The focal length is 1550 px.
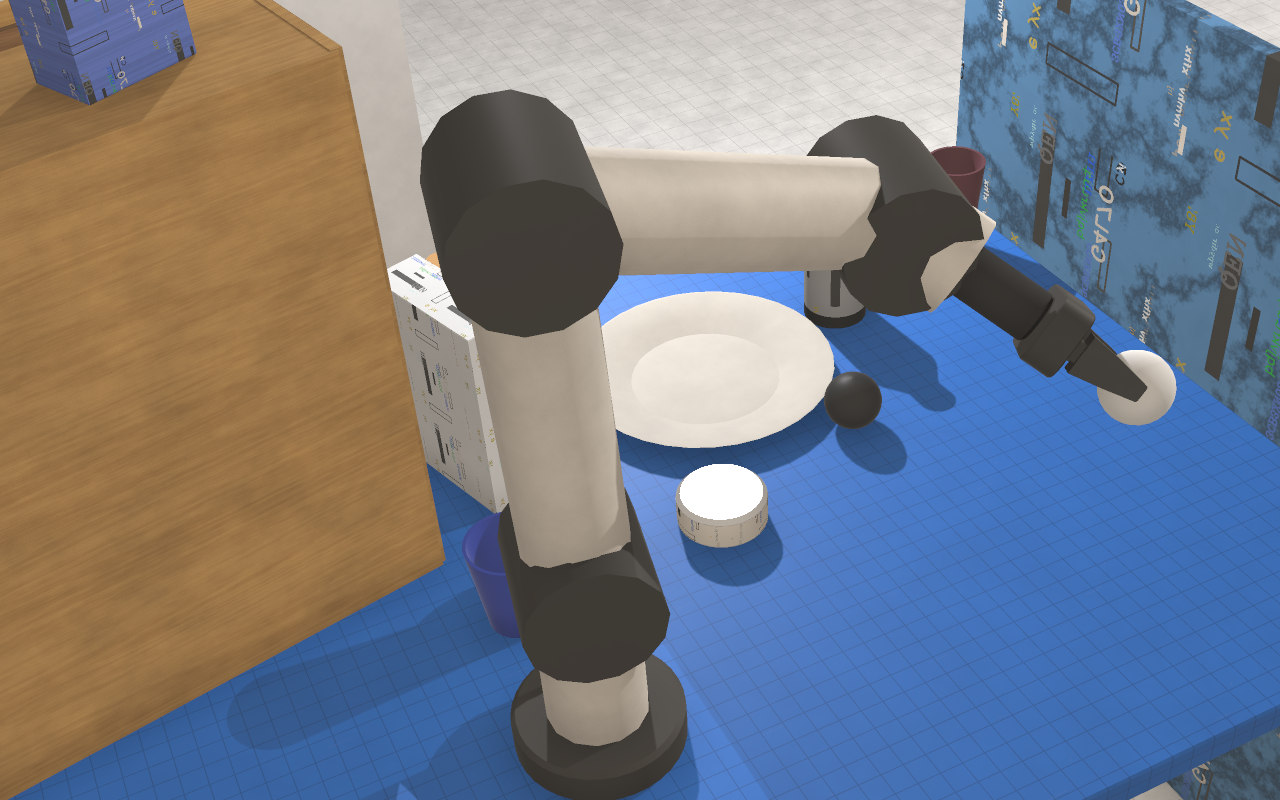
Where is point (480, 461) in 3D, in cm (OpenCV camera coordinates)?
(-14.9, 5.7, 144.5)

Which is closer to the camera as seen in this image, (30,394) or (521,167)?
(521,167)

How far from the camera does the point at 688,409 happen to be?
157.6 centimetres

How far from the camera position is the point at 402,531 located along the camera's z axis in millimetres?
1376

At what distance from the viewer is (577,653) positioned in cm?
111.4

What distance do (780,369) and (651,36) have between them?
2346mm

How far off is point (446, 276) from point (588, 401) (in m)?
0.153

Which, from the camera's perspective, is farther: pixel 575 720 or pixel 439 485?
pixel 439 485

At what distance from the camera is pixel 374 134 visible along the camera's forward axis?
2556 millimetres

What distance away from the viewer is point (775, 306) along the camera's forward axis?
1680mm

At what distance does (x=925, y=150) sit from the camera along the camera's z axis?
116.0cm

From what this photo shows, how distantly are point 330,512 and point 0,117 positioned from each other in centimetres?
42.1

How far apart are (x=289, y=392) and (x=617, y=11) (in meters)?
2.876

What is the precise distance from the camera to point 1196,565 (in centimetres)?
136.3

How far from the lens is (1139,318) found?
1727 mm

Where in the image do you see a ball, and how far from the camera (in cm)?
[853,400], 150.3 cm

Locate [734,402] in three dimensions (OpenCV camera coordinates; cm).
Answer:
(9.6, 0.3, 158.0)

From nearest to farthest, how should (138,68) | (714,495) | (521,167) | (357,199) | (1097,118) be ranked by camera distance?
(521,167) < (138,68) < (357,199) < (714,495) < (1097,118)
